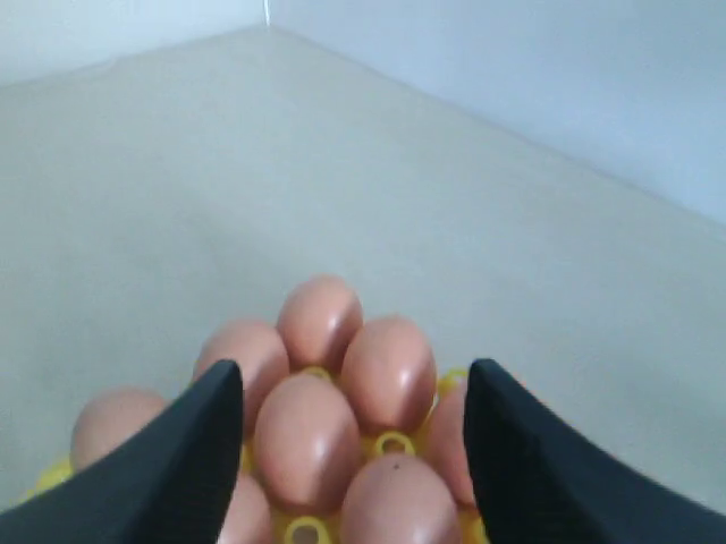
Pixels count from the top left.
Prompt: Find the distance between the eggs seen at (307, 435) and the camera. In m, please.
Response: 0.205m from the camera.

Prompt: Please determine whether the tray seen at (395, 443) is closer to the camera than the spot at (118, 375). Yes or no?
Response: Yes

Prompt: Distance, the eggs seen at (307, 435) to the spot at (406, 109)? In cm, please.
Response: About 43.7cm.

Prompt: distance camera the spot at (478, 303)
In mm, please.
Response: 361mm from the camera.

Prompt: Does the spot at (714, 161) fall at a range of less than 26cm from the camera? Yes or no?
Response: No

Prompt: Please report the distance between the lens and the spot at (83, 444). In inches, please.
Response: I'd estimate 8.1in.

